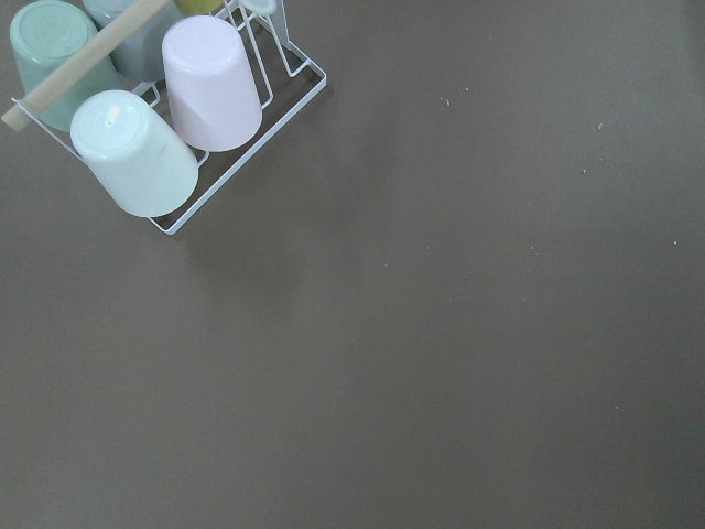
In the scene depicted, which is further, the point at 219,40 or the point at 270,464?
the point at 270,464

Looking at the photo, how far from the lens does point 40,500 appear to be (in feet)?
1.505

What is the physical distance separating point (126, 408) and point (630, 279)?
506 millimetres

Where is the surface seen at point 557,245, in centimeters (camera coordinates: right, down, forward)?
(20.7, -2.3, 51.9)

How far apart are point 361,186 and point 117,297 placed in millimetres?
262

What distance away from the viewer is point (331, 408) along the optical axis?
1.584 ft

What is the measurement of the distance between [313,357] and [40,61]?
0.325 m

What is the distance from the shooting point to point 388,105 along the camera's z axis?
0.539 meters

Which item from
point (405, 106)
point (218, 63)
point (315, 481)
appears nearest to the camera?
point (218, 63)

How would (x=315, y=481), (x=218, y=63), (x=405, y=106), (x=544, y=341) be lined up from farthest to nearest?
(x=405, y=106) > (x=544, y=341) > (x=315, y=481) > (x=218, y=63)

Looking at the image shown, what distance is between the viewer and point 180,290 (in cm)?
49.7

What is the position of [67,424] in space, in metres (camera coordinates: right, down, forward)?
(-0.263, 0.145, 0.471)

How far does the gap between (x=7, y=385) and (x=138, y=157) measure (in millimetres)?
278

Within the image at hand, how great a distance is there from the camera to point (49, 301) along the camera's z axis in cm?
49.0

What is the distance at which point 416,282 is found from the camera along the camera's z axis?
507mm

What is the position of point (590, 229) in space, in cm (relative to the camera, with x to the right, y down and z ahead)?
(24.3, -3.9, 52.3)

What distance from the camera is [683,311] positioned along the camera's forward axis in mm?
512

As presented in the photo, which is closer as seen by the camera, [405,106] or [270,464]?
[270,464]

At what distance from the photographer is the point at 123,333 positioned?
19.19 inches

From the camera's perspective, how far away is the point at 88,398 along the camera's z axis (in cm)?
47.6

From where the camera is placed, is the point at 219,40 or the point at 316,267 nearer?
the point at 219,40

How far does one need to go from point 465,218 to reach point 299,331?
201 millimetres

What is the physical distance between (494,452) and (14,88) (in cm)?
60.2
